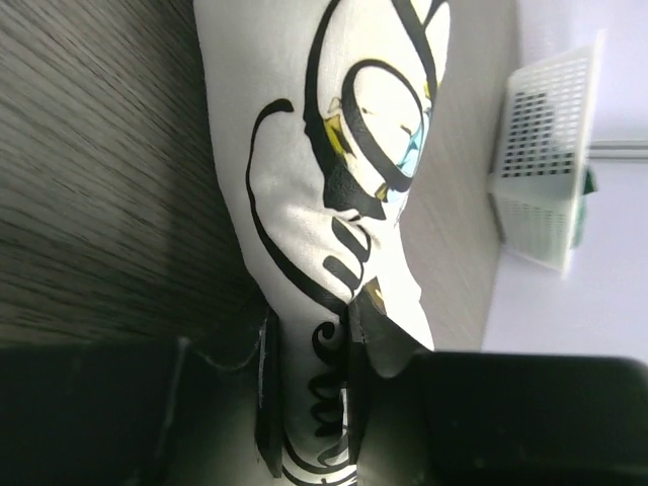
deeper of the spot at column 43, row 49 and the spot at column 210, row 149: spot at column 210, row 149
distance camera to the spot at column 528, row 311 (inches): 28.0
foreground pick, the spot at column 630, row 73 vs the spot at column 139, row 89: spot at column 139, row 89
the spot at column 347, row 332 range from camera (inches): 3.6
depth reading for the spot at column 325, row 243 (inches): 4.2
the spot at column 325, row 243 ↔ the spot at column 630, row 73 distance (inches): 29.1
